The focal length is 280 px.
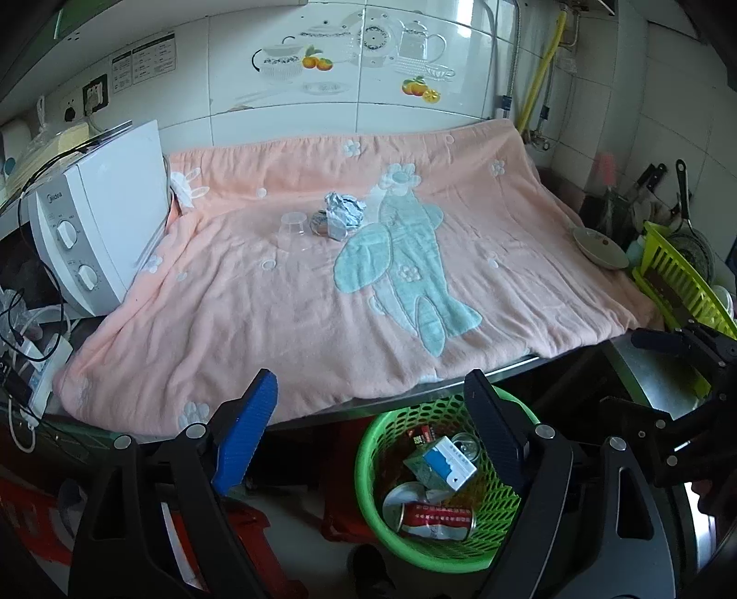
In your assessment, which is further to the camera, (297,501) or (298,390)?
(297,501)

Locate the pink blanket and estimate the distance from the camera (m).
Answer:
(277,300), 0.372 m

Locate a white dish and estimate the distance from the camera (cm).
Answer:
(599, 247), 57.4 cm

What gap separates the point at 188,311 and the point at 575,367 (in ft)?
2.35

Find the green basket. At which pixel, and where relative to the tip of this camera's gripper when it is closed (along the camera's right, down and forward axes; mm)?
(369, 443), offset (-2, 138, 175)

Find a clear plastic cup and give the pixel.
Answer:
(294, 224)

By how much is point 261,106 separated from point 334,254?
0.37m

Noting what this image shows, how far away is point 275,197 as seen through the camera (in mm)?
582

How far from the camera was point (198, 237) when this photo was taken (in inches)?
17.86

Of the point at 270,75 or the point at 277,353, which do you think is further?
the point at 270,75

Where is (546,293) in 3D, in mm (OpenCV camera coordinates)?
(308, -7, 431)

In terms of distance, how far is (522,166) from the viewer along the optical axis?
0.59 meters

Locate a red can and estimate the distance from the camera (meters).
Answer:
(436, 519), 0.300 meters

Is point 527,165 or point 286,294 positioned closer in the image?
point 286,294

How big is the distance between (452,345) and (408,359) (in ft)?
0.20

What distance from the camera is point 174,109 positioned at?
1.300 ft

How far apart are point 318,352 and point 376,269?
178mm

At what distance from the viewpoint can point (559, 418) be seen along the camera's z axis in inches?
21.45

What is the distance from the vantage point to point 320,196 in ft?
1.99

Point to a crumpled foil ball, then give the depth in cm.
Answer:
(344, 211), 44.6 cm

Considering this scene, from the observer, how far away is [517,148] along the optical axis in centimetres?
57.3

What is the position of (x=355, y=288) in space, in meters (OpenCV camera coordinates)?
(-0.022, -0.013, 0.404)

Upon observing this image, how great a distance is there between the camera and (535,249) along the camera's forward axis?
0.54 metres
